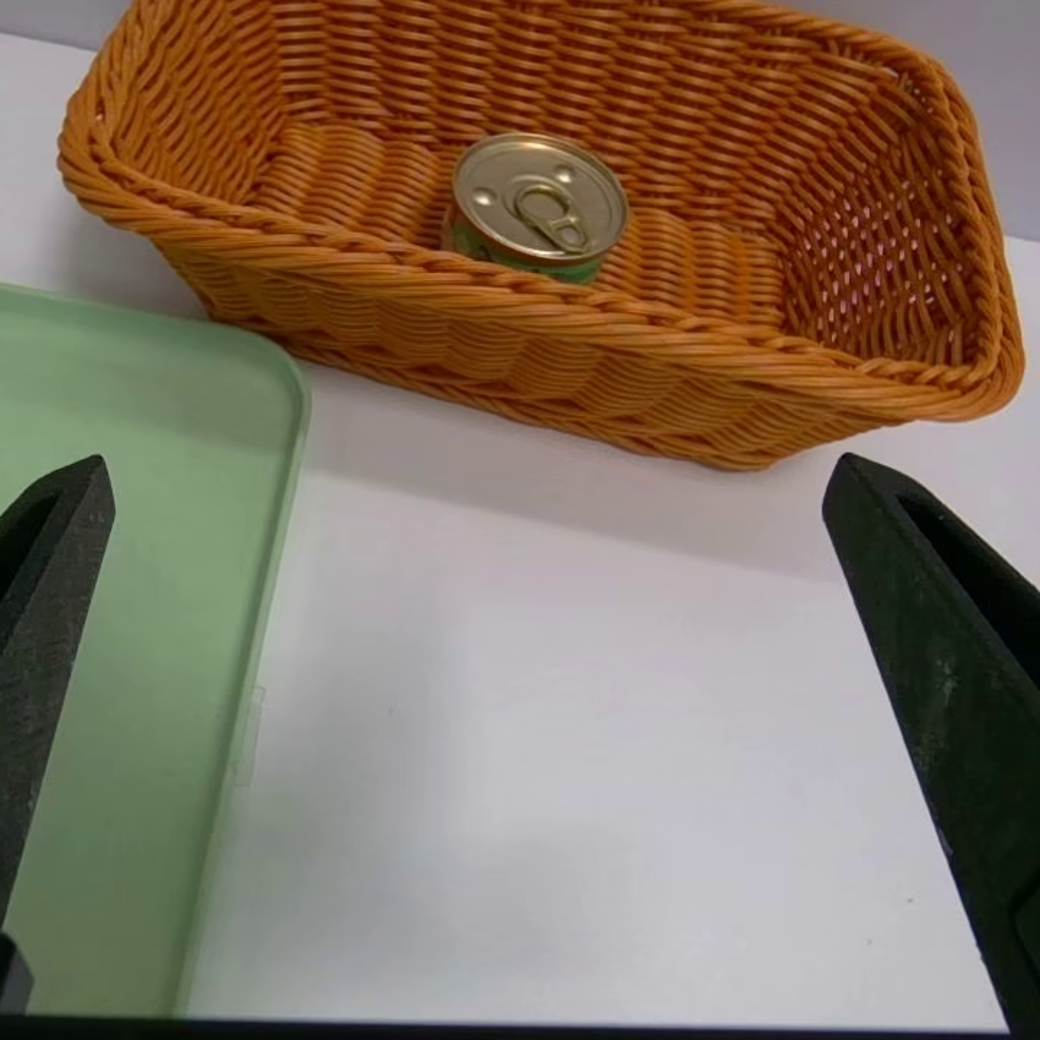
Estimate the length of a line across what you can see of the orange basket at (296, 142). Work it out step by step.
Physical size ≈ 26.9 cm
Opposite edges: (143, 234), (1000, 234)
Size in pixels = 1000 - 143 = 857 px
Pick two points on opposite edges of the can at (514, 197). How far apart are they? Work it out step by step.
Physical size ≈ 6.6 cm
Opposite edges: (452, 182), (626, 225)
Size in pixels = sqrt((626 - 452)^2 + (225 - 182)^2) = 179 px
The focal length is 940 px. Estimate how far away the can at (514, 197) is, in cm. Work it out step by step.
Depth = focal length * physical size / size in pixels = 940 * 6.6 / 179 = 34.7 cm
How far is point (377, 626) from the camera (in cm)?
30.0
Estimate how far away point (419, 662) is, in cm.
29.5
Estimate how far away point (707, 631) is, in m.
0.315
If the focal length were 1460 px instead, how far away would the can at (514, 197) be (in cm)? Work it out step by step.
Depth = focal length * physical size / size in pixels = 1460 * 6.6 / 179 = 53.8 cm
